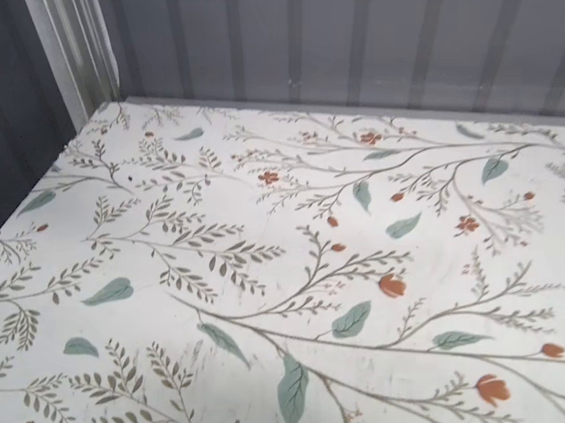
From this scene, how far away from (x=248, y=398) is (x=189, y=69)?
34.2 cm

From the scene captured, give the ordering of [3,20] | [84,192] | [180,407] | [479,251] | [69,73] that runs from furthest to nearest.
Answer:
[69,73], [3,20], [84,192], [479,251], [180,407]

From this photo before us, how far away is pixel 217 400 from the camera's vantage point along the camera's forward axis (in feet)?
0.714

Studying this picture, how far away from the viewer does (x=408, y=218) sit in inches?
12.27

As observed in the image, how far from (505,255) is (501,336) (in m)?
0.060

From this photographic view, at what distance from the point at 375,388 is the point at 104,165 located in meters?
0.272

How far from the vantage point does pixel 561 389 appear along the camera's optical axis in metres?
0.221

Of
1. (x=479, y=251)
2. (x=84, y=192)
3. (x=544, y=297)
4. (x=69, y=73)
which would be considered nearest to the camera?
(x=544, y=297)

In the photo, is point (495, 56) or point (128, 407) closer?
point (128, 407)

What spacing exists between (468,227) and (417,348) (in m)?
0.099

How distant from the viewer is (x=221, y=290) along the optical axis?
271 mm

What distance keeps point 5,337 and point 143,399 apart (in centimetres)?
10.0

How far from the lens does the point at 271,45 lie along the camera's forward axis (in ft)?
1.438

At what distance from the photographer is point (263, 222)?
31.3 centimetres

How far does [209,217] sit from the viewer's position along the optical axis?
318 millimetres

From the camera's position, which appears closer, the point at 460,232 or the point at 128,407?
the point at 128,407

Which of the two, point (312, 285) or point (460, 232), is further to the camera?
point (460, 232)

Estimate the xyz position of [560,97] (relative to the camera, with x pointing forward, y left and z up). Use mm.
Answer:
(422, -238, 88)

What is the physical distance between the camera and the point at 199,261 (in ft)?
0.946

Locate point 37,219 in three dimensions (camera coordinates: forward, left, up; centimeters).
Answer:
(32.3, 18.5, -0.6)

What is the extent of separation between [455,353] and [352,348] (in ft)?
0.174

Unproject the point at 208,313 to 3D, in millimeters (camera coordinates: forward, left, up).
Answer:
(257, 45, -58)

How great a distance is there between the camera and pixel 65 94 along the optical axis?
0.452 metres
